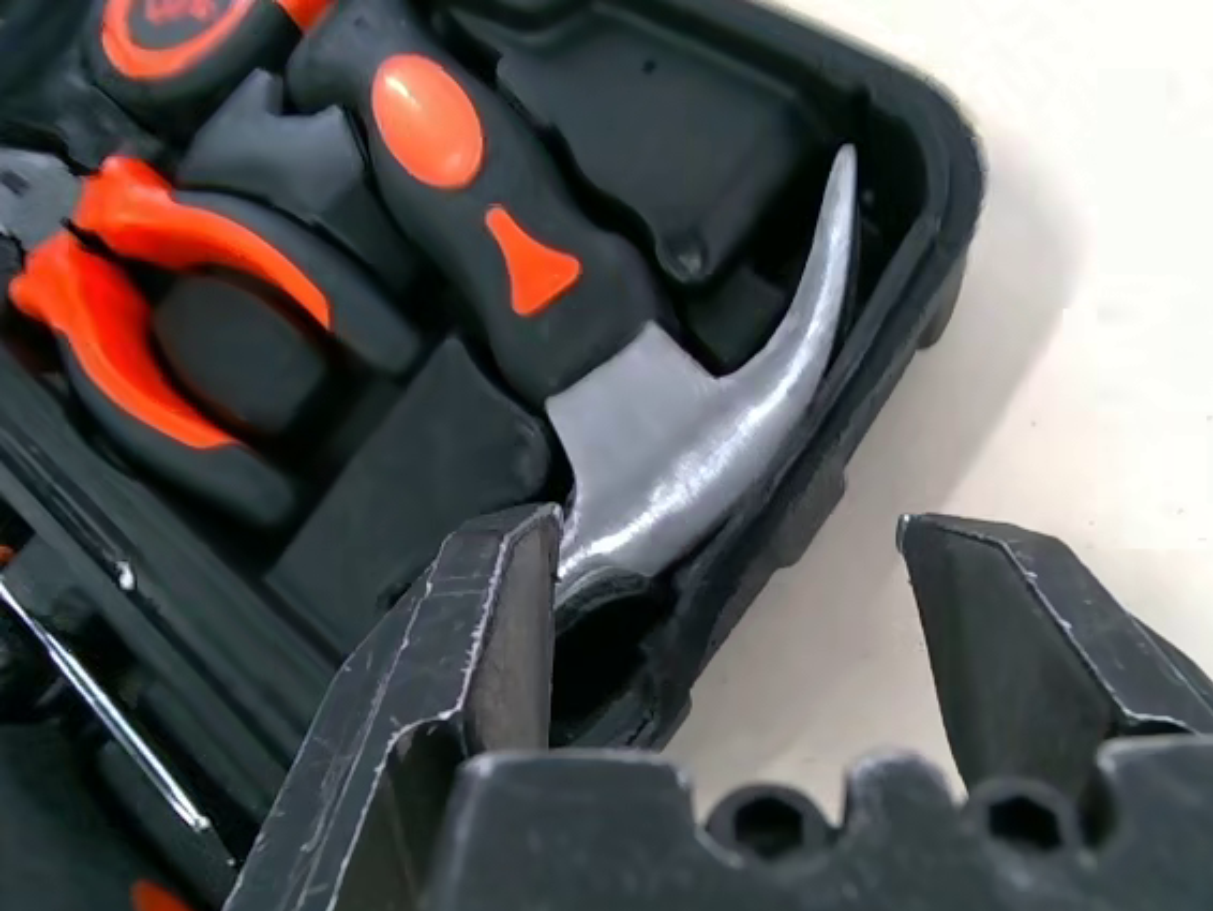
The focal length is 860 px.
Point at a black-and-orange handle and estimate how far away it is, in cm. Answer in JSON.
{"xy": [560, 290], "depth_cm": 14.4}
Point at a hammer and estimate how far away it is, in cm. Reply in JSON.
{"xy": [669, 440], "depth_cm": 13.0}
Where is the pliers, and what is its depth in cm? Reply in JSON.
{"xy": [125, 213], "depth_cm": 17.5}
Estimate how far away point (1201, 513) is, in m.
0.131
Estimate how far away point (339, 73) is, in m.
0.173
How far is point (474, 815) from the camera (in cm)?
5.8
